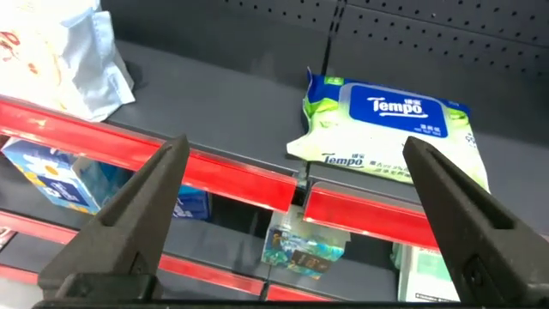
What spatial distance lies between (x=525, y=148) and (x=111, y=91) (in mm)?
498

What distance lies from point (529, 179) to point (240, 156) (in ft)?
1.101

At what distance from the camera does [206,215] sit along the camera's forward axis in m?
0.660

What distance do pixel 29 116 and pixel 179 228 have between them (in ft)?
1.403

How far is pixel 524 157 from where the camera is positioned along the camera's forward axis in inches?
13.84

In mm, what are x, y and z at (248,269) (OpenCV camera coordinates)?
(-57, 257, 629)

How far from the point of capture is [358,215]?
29.6cm

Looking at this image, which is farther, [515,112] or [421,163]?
[515,112]

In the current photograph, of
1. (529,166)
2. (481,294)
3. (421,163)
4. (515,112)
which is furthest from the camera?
(515,112)

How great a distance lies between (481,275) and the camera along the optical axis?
2.95 inches

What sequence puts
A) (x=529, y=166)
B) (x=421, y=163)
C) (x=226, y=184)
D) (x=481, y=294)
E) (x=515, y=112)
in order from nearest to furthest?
(x=481, y=294) → (x=421, y=163) → (x=226, y=184) → (x=529, y=166) → (x=515, y=112)

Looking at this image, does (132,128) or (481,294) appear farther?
(132,128)

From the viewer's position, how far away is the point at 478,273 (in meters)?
0.077

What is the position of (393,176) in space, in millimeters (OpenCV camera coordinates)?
(123, 23, 293)

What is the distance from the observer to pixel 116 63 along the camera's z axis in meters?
0.285

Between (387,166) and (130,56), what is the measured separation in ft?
1.134

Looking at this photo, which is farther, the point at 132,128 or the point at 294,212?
the point at 294,212

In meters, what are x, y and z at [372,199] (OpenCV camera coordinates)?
(0.101, 0.046, 0.290)

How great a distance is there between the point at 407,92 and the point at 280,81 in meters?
0.156

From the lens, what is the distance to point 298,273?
63.3 centimetres

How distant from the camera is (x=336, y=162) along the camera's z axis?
0.952ft

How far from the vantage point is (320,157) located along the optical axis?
287 millimetres

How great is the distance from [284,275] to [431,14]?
0.562 meters
